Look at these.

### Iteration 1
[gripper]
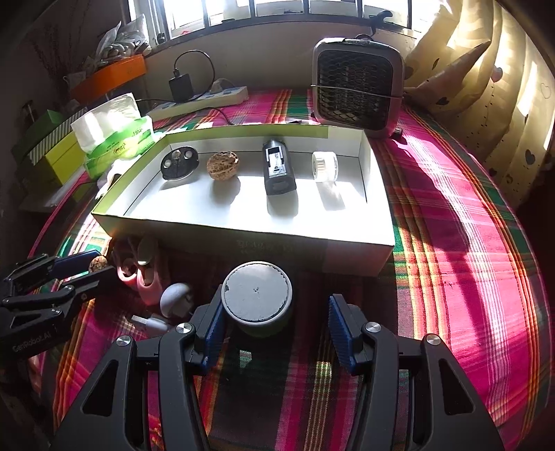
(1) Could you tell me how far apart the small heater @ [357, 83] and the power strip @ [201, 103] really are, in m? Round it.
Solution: 0.34 meters
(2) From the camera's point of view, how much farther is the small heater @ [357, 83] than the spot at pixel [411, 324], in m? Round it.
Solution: 0.09 meters
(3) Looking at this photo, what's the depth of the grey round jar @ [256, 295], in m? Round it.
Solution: 0.10 meters
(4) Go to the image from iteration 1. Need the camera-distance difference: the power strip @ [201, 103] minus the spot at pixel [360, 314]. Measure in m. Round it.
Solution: 0.30 meters
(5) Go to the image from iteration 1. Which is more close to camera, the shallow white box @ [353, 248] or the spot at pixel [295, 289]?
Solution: the shallow white box @ [353, 248]

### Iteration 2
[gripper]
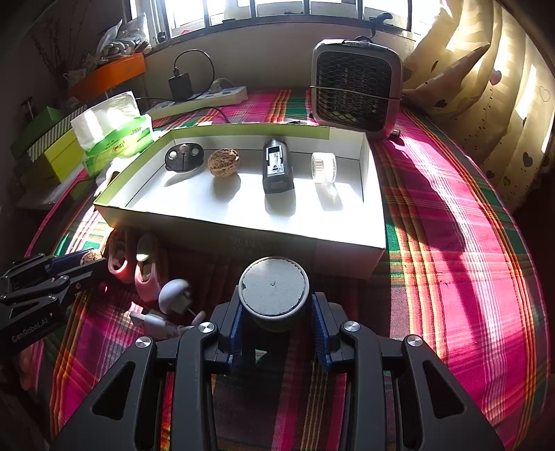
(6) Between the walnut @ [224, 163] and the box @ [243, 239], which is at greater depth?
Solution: the walnut
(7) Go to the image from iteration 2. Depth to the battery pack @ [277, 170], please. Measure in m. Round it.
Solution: 0.17 meters
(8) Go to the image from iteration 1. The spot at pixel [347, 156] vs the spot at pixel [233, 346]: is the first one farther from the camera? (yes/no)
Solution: yes
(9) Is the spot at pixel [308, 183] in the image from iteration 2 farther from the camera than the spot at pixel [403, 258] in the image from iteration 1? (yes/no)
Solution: yes
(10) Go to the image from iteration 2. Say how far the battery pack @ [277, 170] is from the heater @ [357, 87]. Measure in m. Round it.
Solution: 0.16 meters
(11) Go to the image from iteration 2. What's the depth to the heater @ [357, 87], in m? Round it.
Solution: 0.20 meters
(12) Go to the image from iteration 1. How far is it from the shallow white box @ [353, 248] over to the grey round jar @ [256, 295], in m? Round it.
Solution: 0.05 meters
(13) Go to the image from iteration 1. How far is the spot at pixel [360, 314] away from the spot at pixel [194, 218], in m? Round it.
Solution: 0.15 meters
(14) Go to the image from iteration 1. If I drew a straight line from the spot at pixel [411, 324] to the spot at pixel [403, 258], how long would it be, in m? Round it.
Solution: 0.05 meters
